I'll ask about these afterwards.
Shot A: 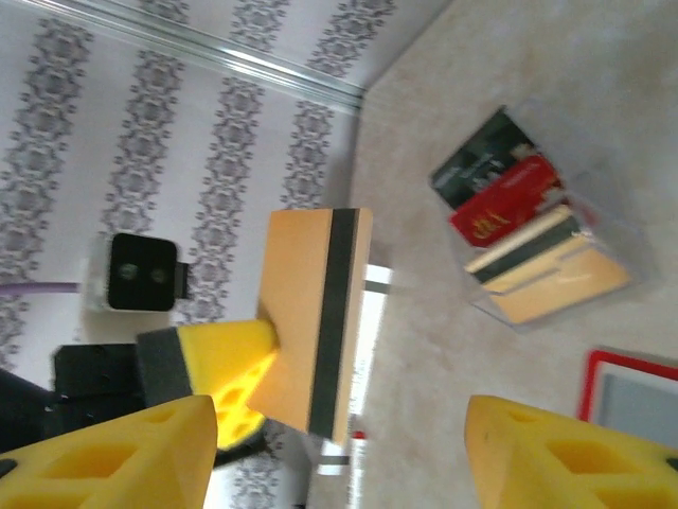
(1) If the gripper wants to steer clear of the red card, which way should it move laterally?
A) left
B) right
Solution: A)
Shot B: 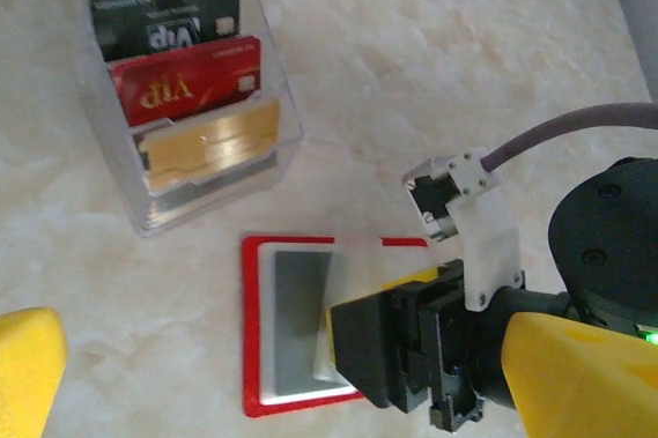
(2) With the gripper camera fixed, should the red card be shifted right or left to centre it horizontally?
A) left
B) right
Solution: B)
